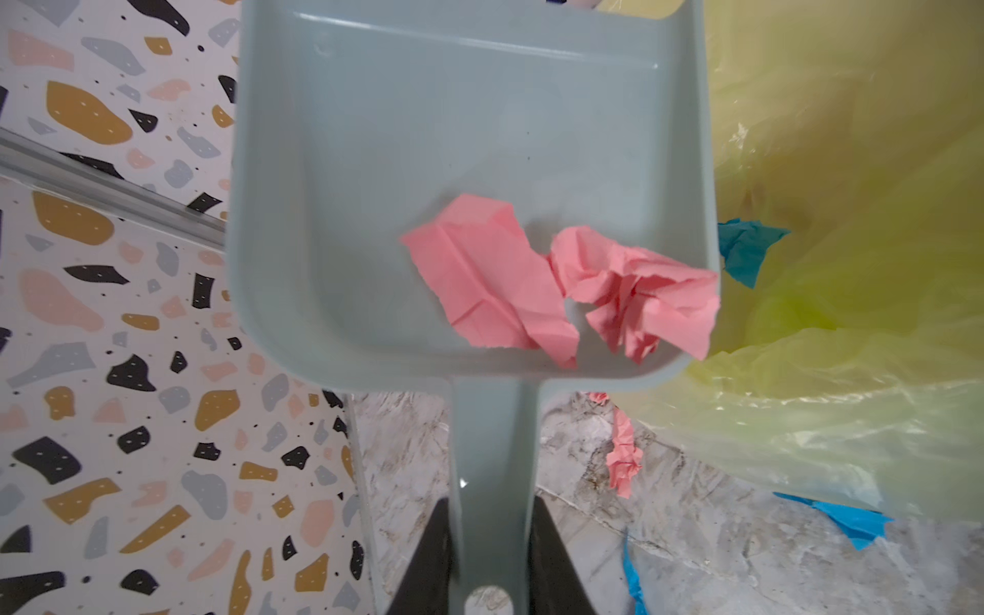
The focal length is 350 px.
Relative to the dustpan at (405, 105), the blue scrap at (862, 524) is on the right in the image.
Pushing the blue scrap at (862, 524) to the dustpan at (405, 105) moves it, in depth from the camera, closer
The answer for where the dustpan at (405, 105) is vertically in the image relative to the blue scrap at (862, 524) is up.
